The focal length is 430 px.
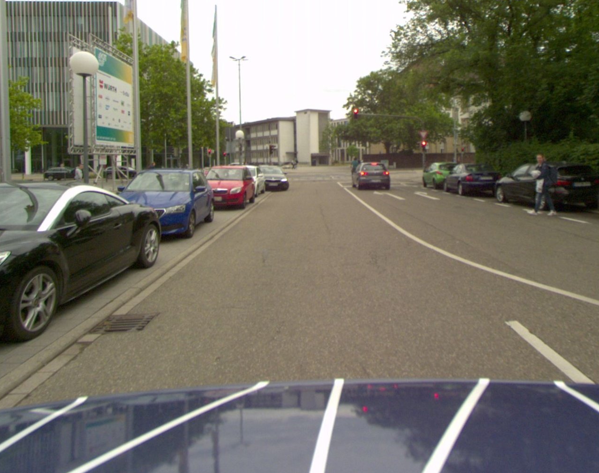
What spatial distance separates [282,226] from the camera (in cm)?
1176

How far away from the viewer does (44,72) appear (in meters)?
69.8

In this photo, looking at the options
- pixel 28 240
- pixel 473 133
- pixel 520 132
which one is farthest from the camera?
pixel 473 133

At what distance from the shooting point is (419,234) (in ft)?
30.5

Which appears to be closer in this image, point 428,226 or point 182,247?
point 182,247

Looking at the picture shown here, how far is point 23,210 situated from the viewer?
572 cm

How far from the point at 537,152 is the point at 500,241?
12301mm

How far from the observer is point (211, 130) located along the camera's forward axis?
34516mm

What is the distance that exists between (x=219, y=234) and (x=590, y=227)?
8795mm

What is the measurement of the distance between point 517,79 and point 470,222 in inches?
656

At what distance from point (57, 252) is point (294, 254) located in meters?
4.15

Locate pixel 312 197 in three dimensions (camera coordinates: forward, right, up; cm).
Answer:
(2014, 70, 186)

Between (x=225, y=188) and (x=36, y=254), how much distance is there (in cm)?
1028

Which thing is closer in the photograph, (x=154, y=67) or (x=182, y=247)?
(x=182, y=247)

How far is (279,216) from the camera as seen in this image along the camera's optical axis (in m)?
13.8

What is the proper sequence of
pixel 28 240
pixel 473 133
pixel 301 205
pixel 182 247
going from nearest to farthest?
pixel 28 240
pixel 182 247
pixel 301 205
pixel 473 133

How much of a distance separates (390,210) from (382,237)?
4.79 metres

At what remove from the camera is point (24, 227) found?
5800 millimetres

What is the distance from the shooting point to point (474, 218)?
11.4 metres

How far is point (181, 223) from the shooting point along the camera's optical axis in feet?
29.0

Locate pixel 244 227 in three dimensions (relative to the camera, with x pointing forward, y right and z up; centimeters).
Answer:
(1177, -140, 28)

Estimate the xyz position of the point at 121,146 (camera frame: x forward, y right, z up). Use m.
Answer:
(15.26, -6.10, 3.17)

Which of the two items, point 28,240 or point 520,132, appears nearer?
point 28,240
